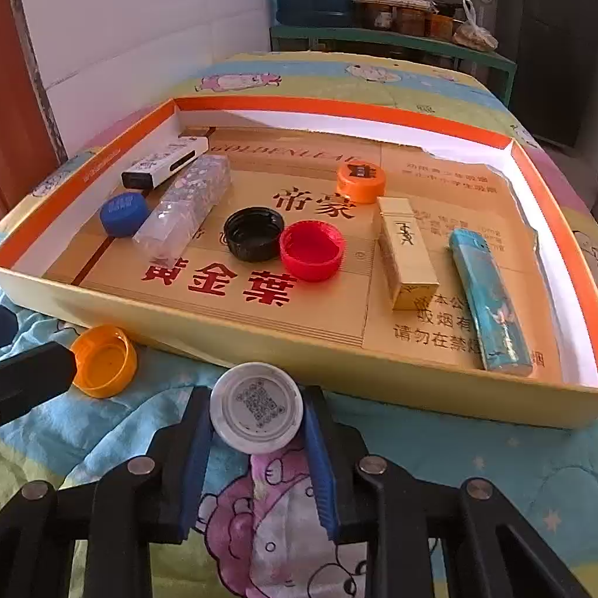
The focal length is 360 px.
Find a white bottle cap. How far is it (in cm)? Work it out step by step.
Pixel: (257, 406)
Endpoints: (241, 452), (270, 365)
Size in the image = √((270 - 241)² + (452 - 365)²) = 92 px
Real size ≈ 3.0 cm
Distance from the camera = focal length · real size / size in the image = 360 · 3.0 / 92 = 11.7 cm
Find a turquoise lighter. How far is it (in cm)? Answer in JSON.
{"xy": [492, 298], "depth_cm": 13.6}
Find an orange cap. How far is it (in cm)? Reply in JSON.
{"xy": [104, 361], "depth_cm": 14.3}
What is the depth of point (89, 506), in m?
0.07
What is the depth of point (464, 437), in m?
0.11
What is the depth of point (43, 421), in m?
0.13
